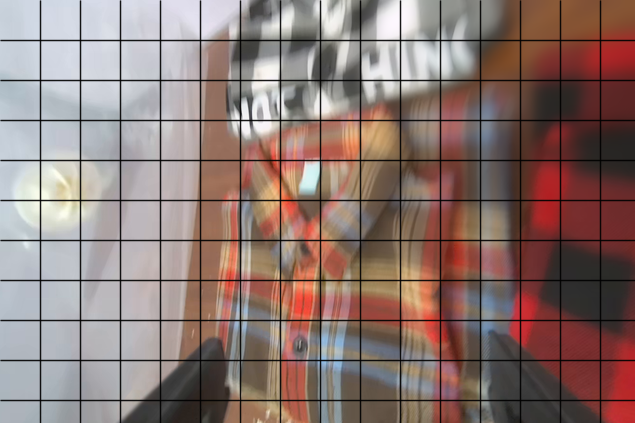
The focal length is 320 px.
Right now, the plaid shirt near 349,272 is 17.9 cm from the gripper tips.
